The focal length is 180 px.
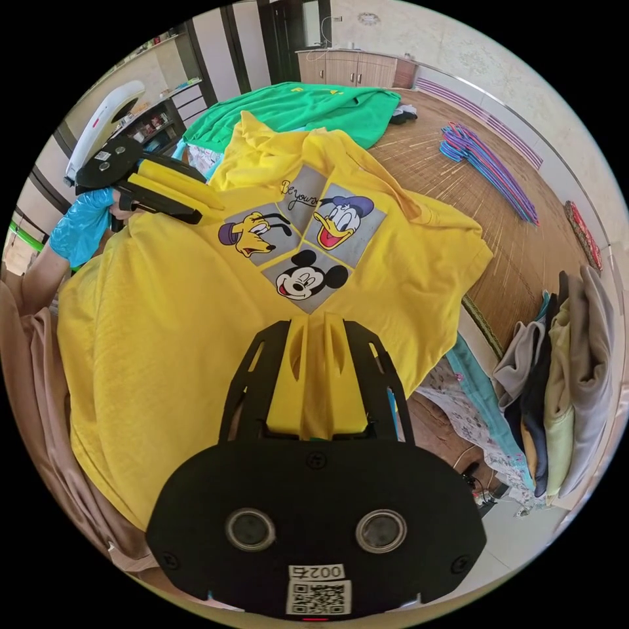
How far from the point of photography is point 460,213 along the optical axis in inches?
9.95

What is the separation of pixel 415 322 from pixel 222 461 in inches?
9.49

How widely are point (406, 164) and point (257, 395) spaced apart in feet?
1.880

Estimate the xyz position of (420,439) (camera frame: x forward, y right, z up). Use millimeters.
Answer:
(799, 587, -691)

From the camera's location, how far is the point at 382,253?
26.6 cm

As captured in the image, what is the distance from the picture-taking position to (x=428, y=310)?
217 mm

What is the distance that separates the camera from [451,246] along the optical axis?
0.256 meters

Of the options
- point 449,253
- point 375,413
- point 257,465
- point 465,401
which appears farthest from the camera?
point 465,401

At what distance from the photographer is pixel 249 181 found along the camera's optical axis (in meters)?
0.300

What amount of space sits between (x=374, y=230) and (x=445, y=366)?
333mm

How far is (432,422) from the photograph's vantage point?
0.817 m

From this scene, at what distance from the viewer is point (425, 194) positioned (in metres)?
0.315

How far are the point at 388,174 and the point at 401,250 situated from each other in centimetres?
15.7

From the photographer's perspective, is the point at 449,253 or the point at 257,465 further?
the point at 449,253

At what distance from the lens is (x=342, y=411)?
63mm

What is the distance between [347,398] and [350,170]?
1.190 feet

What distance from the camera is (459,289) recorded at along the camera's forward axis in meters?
0.229

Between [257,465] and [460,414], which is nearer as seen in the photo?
[257,465]

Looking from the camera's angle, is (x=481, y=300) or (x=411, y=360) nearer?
(x=411, y=360)

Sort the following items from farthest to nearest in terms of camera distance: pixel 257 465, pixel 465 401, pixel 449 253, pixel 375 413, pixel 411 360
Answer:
pixel 465 401 → pixel 449 253 → pixel 411 360 → pixel 375 413 → pixel 257 465

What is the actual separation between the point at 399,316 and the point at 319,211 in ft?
0.675

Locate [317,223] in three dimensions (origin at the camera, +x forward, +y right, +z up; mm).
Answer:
(275, 1, 152)

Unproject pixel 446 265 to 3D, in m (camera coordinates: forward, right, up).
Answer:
(0.248, 0.211, 0.083)
